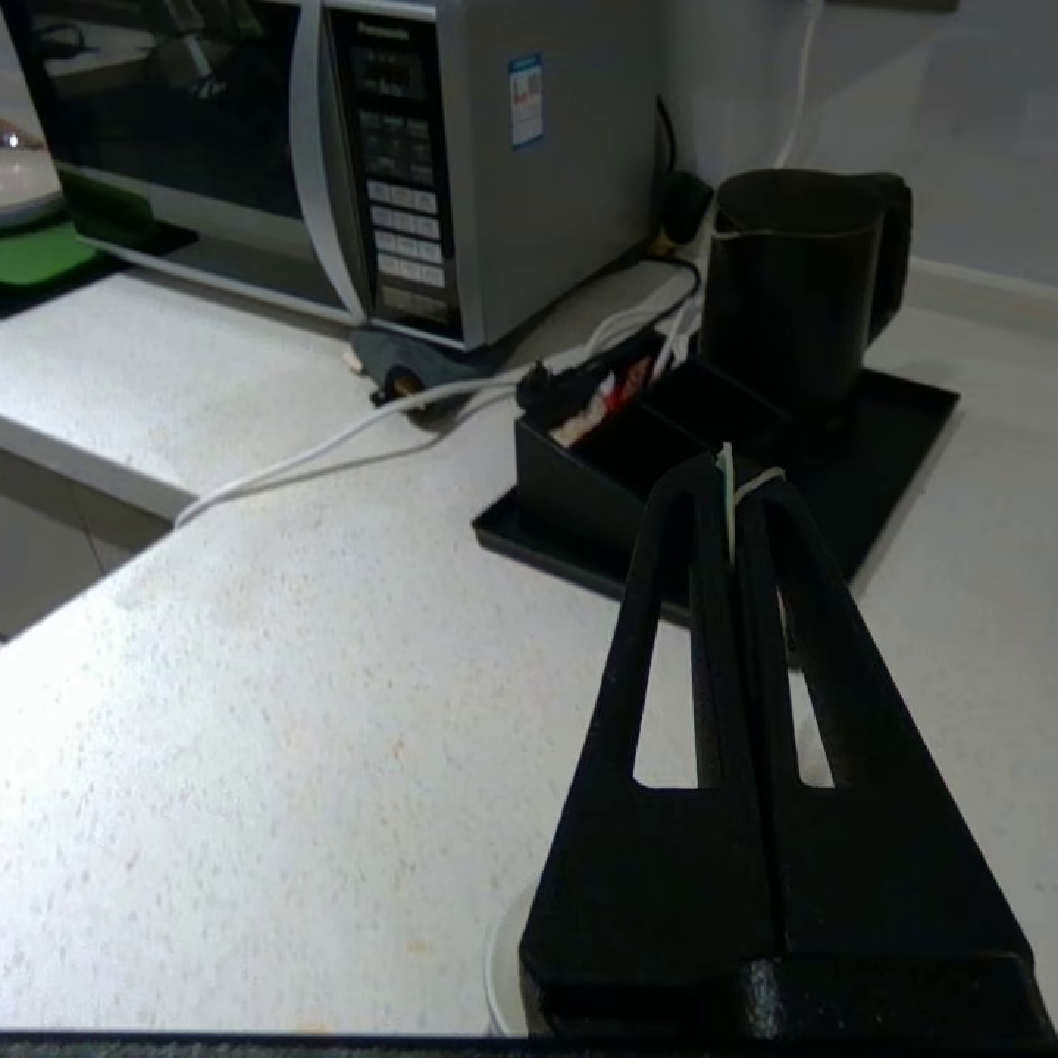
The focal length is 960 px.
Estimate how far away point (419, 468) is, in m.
0.713
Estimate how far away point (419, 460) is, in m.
0.720
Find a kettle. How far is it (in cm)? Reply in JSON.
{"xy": [805, 276], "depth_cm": 64.0}
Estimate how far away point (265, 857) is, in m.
0.457
